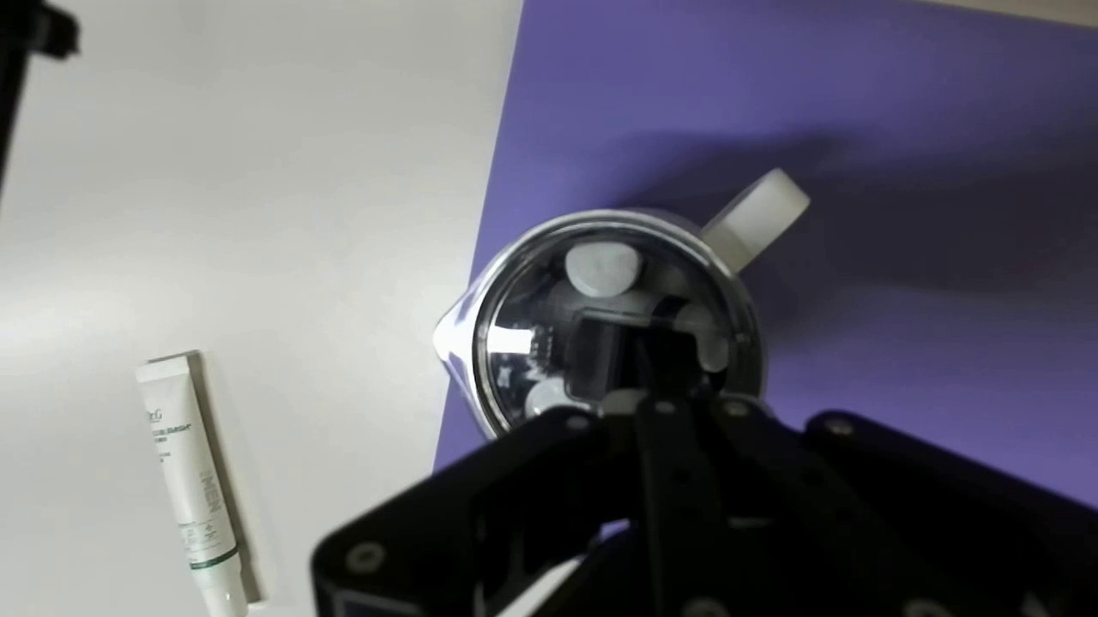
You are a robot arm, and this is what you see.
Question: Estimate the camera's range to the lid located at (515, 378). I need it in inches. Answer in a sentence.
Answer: The depth of the lid located at (515, 378) is 7.4 inches.

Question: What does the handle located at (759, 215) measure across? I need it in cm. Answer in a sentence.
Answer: Measured across, the handle located at (759, 215) comes to 1.7 centimeters.

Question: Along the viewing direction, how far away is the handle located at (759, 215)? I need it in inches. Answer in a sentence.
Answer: The depth of the handle located at (759, 215) is 6.9 inches.

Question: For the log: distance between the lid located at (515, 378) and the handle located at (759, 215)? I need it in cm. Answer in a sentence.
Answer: The vector from the lid located at (515, 378) to the handle located at (759, 215) has a length of 8.5 centimeters.

